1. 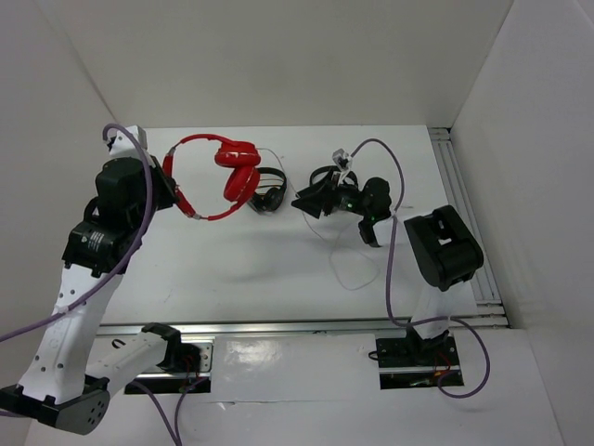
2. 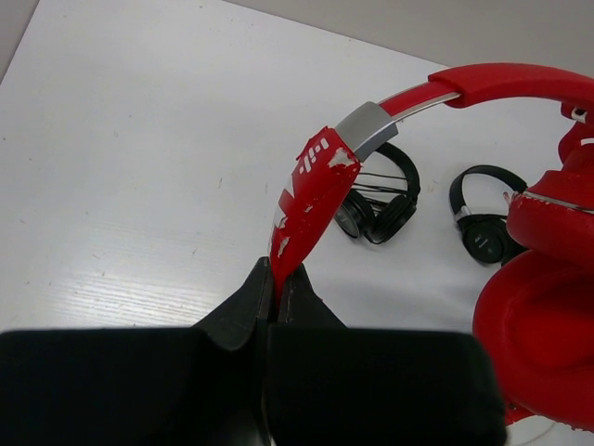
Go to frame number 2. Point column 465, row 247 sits 565 mm from the camera.
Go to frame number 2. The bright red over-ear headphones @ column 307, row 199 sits 110 mm from the camera.
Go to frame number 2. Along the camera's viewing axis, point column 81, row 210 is 450 mm out.
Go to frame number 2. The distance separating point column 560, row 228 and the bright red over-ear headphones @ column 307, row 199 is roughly 104 mm.
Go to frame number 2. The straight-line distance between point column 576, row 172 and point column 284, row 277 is 121 mm.
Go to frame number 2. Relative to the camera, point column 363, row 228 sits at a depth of 477 mm.
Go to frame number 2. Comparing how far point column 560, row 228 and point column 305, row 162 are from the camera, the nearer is point column 305, row 162.
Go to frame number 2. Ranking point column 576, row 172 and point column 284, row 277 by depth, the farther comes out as point column 576, row 172.
